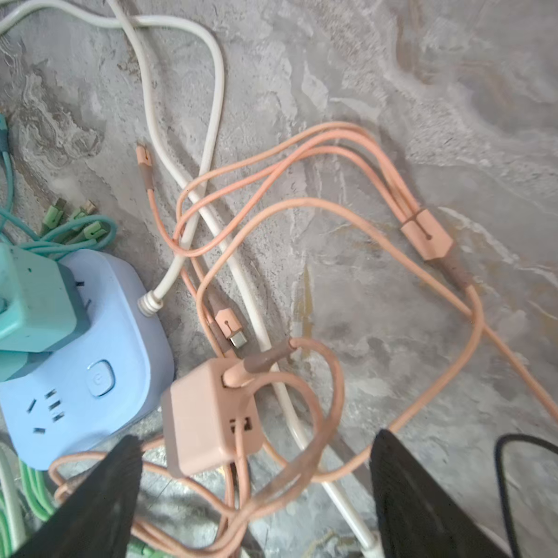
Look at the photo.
how much further forward from the fingertips to the pink plug seen at (206, 420)
Round it. Answer in a sentence. In the gripper's forward direction, the gap from the tips to the pink plug seen at (206, 420) measures 1 in.
In this wrist-cam shot, is the pink plug seen at (206, 420) on the left or the right side of the fingers? Answer in a sentence. To reach the pink plug seen at (206, 420), the hand has to go left.
